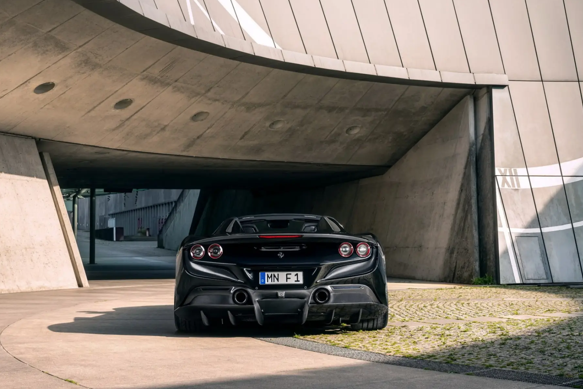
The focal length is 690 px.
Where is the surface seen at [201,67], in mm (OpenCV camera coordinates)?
(-1910, -2695, 14768)

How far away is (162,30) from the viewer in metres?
12.4

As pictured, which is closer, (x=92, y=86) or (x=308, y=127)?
(x=92, y=86)

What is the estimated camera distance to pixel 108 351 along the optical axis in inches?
224

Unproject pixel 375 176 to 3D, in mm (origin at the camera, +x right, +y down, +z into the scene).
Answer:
(2828, -621, 23547)

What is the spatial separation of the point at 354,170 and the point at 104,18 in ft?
41.8

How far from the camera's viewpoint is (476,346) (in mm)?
5970

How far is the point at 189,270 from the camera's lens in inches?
254

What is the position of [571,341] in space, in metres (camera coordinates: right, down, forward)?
(2.50, 1.31, 6.23)

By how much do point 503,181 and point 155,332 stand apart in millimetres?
13212

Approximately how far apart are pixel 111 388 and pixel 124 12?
8.55m

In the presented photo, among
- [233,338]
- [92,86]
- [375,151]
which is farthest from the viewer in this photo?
[375,151]

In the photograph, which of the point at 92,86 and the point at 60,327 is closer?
the point at 60,327

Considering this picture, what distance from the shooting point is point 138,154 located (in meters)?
19.1

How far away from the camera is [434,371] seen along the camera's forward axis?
4.81m

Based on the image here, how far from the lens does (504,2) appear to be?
62.7ft

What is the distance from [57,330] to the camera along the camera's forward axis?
718cm

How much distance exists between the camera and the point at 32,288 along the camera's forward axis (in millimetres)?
14840

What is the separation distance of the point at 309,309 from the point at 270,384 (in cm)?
210

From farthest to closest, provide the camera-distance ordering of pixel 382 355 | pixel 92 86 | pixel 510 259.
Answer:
pixel 510 259 > pixel 92 86 > pixel 382 355

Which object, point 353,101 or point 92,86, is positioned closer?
point 92,86

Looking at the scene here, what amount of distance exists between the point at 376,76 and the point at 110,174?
11.7 metres

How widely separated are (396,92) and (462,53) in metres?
2.06
